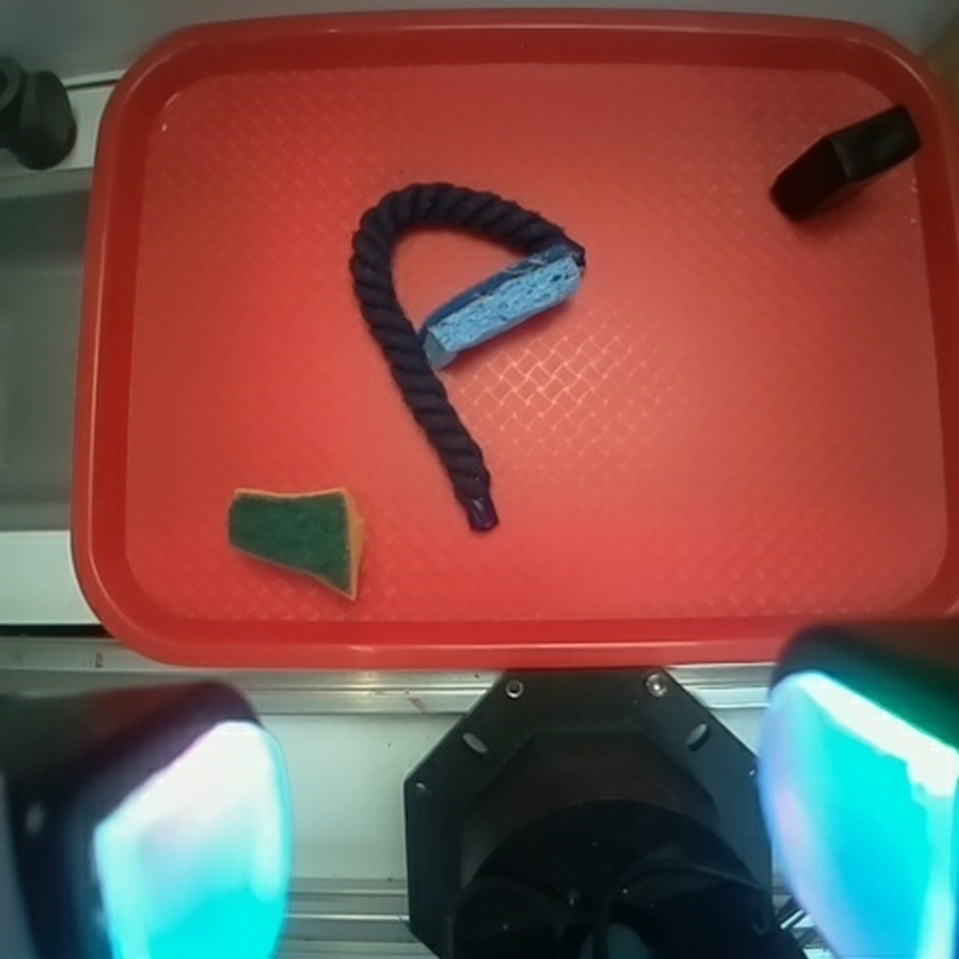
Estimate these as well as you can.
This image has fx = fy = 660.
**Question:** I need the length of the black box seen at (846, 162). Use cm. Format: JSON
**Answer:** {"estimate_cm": 6.4}

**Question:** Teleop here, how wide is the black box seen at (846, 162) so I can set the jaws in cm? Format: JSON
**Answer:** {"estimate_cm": 2.4}

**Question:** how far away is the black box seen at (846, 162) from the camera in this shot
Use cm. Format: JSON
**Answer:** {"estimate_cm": 25.9}

